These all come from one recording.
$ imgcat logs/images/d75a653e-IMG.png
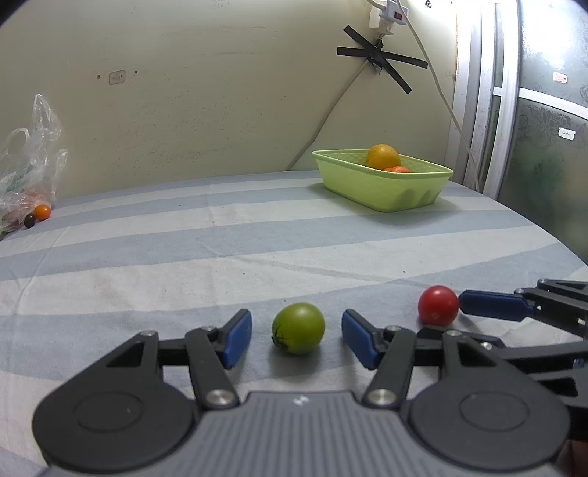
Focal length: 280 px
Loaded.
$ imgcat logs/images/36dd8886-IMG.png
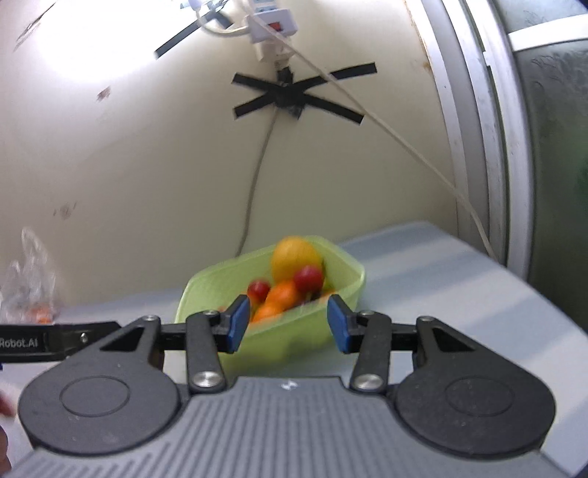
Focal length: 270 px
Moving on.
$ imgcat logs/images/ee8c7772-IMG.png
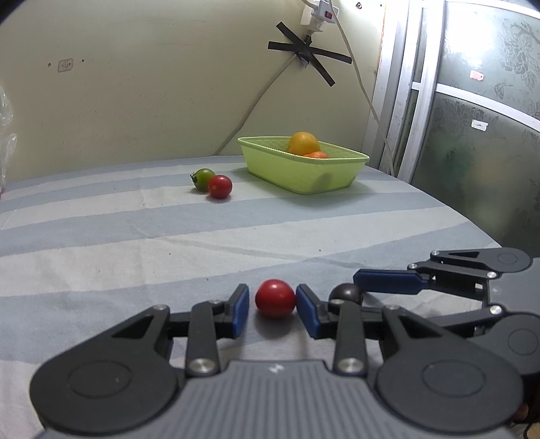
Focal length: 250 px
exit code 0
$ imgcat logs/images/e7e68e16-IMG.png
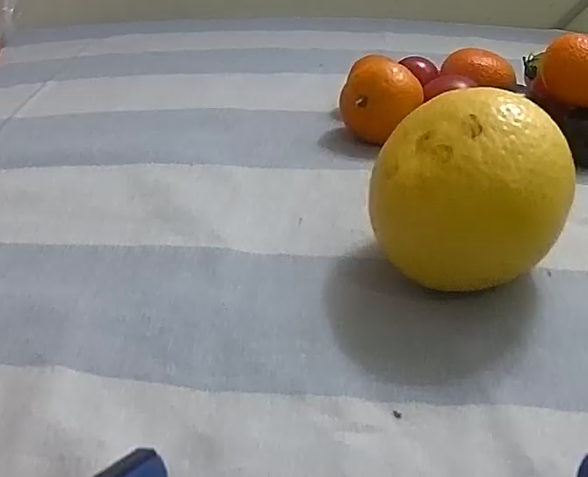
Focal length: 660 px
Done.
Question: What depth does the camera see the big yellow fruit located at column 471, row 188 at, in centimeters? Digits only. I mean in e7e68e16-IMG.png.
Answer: 17.1

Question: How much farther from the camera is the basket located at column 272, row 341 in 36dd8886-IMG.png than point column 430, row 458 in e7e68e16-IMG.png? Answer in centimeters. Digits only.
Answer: 4.7

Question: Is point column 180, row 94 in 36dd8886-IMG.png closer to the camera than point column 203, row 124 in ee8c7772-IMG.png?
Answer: yes

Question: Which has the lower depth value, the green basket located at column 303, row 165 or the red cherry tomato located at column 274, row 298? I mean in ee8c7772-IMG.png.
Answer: red cherry tomato

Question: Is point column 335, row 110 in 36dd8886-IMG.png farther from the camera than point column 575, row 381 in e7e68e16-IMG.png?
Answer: yes

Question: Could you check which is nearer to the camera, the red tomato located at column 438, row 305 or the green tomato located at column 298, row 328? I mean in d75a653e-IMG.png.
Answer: green tomato

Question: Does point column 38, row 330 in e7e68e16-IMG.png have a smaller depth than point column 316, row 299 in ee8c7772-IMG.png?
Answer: no

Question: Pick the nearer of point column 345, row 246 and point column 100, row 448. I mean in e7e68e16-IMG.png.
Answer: point column 100, row 448

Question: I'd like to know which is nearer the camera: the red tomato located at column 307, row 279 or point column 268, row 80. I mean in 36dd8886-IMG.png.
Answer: red tomato located at column 307, row 279

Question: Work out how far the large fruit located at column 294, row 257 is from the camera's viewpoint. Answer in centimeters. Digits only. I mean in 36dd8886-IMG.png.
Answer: 29.1

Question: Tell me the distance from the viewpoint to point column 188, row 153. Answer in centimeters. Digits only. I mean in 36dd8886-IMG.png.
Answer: 40.1

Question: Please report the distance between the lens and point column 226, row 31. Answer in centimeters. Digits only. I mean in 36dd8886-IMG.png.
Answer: 27.3

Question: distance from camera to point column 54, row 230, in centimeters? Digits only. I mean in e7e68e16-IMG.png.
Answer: 24.3

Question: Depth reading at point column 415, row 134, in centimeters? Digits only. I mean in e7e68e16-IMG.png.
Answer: 18.6

